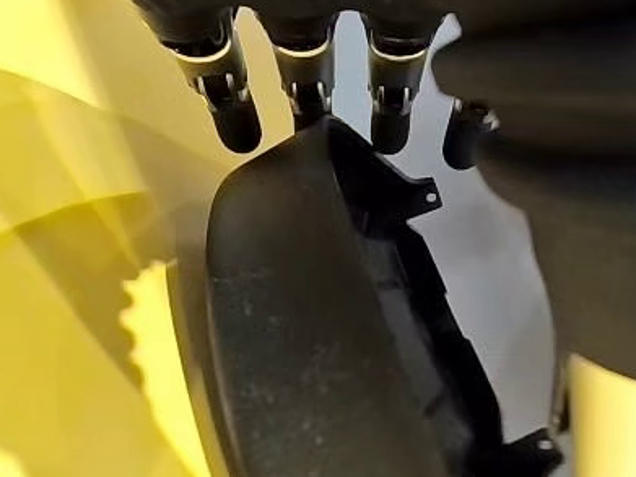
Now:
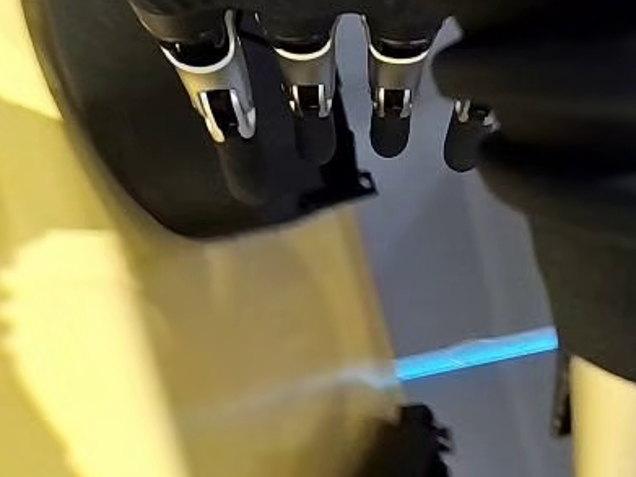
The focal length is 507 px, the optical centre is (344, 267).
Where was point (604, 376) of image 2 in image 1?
on the gripper
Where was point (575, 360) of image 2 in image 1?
on the gripper
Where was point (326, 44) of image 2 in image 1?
on the gripper
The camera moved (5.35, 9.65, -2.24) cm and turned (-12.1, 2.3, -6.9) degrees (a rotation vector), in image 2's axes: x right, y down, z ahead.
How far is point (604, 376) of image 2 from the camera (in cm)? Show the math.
Match in image 1: it moves with the camera, so can't triangulate
Estimated depth ≈ 6.7 cm
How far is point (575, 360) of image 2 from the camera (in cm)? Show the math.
Match in image 1: it moves with the camera, so can't triangulate
Estimated depth ≈ 7.1 cm
